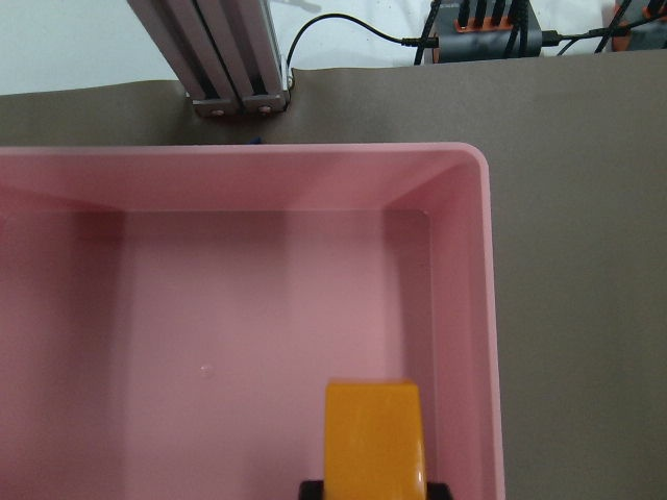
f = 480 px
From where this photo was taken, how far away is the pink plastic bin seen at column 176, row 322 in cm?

approximately 32.8 centimetres

